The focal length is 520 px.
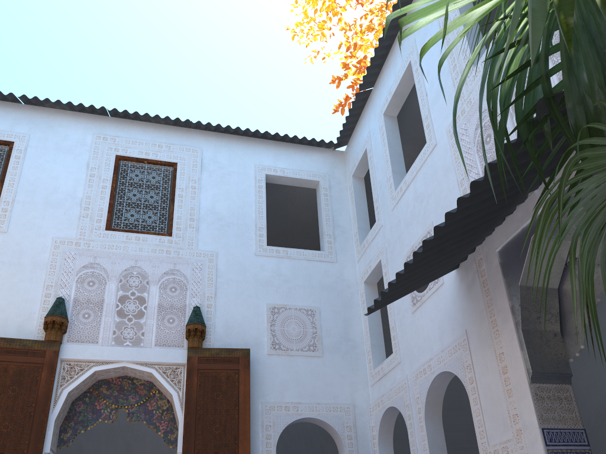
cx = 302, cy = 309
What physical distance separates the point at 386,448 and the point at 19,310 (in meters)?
3.55

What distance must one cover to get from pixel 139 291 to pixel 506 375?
341 cm

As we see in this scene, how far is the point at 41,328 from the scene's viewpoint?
15.0ft

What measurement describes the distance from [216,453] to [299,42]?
953 cm

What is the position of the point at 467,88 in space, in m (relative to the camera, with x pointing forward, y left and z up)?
(3.68, -1.17, 1.56)

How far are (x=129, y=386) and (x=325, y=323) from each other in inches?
78.6

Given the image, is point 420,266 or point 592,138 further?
point 420,266

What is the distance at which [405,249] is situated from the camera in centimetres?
454

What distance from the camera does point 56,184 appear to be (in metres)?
5.25

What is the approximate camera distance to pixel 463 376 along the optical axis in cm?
349

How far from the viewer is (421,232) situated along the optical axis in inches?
168

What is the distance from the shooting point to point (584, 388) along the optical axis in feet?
21.9

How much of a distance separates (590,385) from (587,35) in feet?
19.3

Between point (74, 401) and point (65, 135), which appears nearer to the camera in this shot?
point (74, 401)

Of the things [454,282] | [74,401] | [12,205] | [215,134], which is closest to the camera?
[454,282]

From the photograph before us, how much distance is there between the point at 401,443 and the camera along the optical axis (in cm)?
741

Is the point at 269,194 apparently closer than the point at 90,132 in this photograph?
No

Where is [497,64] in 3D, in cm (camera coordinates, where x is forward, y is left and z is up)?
(176, -66, 83)

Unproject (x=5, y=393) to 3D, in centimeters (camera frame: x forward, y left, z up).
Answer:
(419, 241, -69)

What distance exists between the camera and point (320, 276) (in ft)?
18.2

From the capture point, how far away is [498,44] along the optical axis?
5.64 feet

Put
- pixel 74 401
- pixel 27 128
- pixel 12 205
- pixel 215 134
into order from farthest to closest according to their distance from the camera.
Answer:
pixel 215 134 > pixel 27 128 > pixel 12 205 > pixel 74 401

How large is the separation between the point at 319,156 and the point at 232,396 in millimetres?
3227
